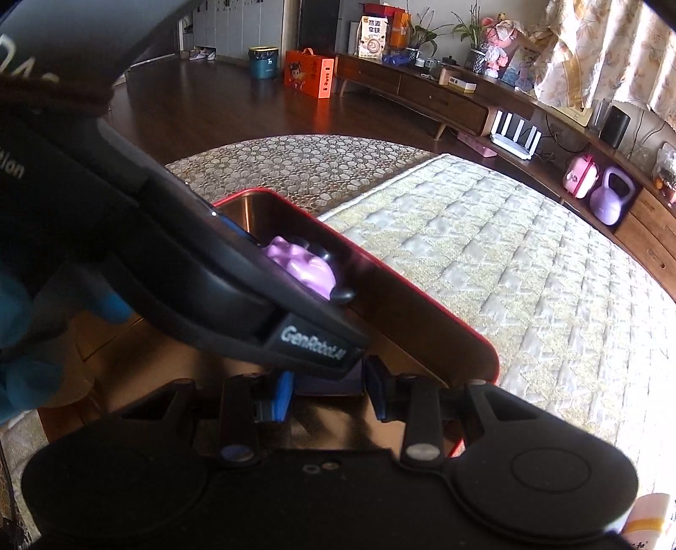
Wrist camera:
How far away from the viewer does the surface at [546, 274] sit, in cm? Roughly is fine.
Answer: 27 cm.
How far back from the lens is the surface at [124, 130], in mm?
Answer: 1585 mm.
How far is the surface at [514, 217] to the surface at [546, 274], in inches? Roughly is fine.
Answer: 4 in.
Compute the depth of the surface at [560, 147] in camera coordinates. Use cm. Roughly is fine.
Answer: 125 cm.
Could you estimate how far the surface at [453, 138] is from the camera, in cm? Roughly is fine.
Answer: 163 cm.
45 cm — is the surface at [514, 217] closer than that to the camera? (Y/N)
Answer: Y.
